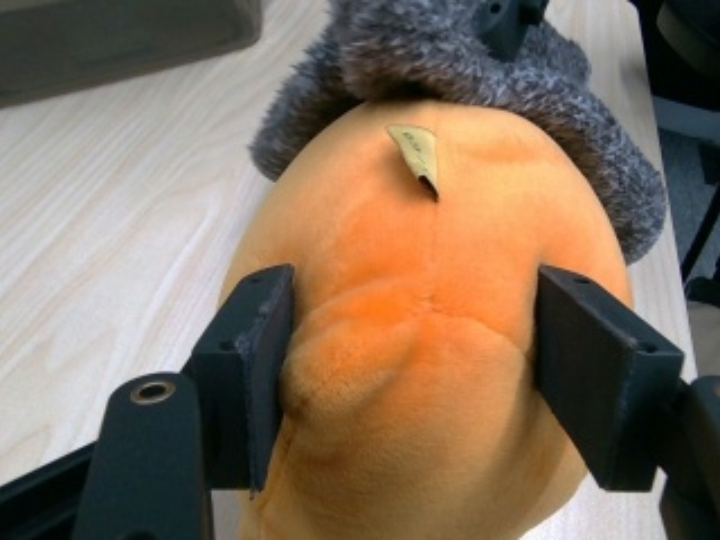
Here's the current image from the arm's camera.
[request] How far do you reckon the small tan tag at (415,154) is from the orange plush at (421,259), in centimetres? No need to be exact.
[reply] Best guess: 3 cm.
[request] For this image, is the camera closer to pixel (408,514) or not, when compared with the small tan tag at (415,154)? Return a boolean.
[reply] True
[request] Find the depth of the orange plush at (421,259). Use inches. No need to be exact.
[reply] Roughly 3 in from the viewpoint.
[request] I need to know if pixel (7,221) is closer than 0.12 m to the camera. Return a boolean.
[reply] False
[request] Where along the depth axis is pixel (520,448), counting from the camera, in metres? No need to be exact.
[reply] Close to 0.09 m.
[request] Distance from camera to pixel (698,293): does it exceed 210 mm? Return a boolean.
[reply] True
